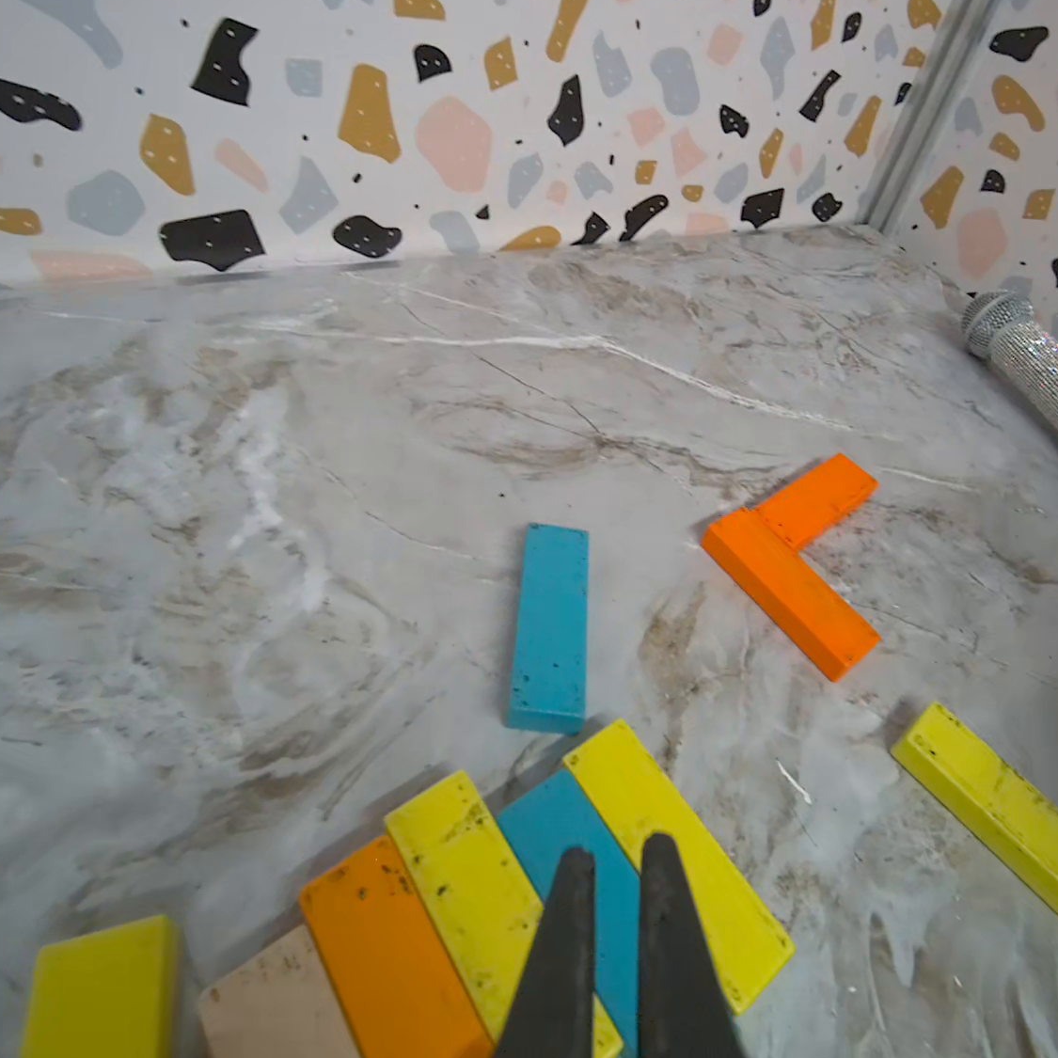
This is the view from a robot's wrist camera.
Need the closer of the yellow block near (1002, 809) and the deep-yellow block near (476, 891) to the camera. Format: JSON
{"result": "deep-yellow block"}

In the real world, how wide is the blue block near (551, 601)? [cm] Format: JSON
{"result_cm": 2.9}

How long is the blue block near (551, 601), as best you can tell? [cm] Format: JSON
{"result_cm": 8.8}

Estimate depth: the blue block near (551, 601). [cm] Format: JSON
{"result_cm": 27.0}

